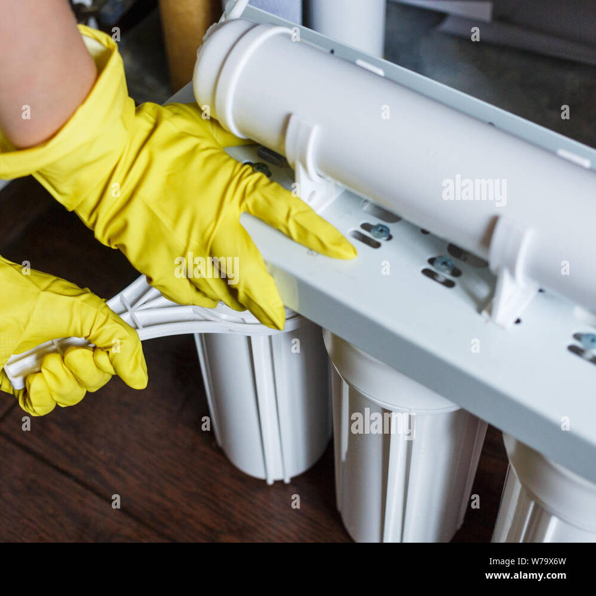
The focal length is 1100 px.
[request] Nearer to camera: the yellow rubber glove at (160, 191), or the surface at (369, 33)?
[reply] The yellow rubber glove at (160, 191), I think.
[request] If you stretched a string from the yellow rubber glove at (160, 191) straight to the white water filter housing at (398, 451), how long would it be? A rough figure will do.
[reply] Roughly 26 cm.
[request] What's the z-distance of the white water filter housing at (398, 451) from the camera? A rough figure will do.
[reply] The depth is 78 cm.
